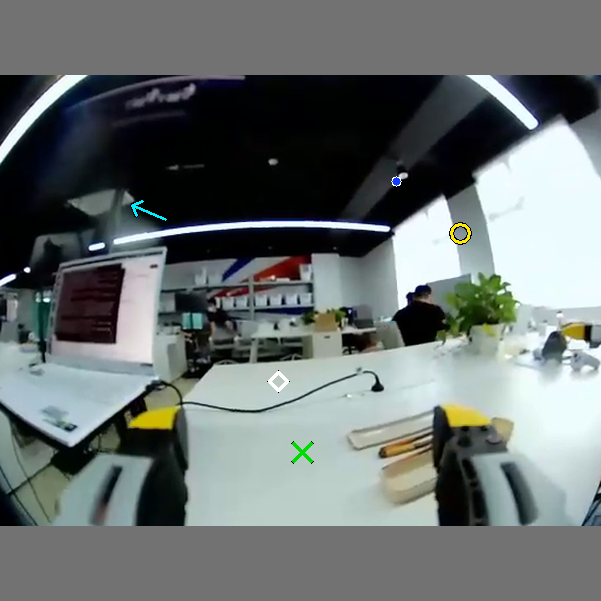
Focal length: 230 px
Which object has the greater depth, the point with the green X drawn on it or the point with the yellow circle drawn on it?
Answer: The point with the yellow circle drawn on it is farther.
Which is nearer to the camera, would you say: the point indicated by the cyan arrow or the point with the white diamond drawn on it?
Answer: The point with the white diamond drawn on it is closest.
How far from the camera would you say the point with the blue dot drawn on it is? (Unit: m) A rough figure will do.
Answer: Close to 2.7 metres.
